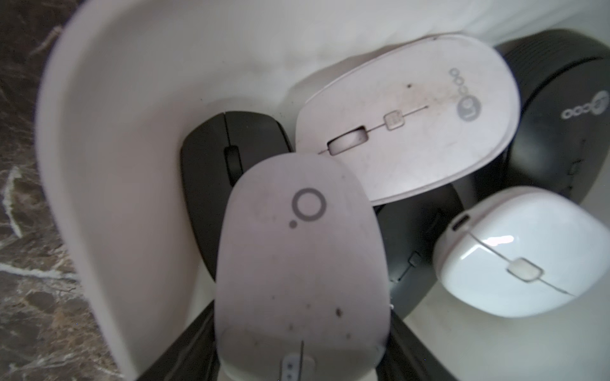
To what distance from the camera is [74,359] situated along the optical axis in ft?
0.489

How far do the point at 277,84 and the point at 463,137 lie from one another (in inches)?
3.08

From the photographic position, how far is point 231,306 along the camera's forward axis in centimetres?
6.6

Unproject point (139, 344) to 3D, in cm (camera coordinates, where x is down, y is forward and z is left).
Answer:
(5.1, 7.5, 5.5)

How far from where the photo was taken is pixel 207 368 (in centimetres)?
6.6

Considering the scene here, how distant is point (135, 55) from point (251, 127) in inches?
1.89

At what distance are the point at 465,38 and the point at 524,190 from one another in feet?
0.198

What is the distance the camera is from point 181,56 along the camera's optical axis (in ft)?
0.197

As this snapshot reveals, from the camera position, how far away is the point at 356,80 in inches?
3.50

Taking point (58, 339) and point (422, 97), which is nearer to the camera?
point (422, 97)

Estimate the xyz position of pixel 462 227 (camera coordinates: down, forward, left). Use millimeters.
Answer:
(15, 90, -70)

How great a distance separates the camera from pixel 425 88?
8.4 centimetres

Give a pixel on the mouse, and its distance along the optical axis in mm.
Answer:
(299,264), 67 mm

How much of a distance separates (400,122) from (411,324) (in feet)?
0.425

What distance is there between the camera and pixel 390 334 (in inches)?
2.84

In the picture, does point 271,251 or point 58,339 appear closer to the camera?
point 271,251

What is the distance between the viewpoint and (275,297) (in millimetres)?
66
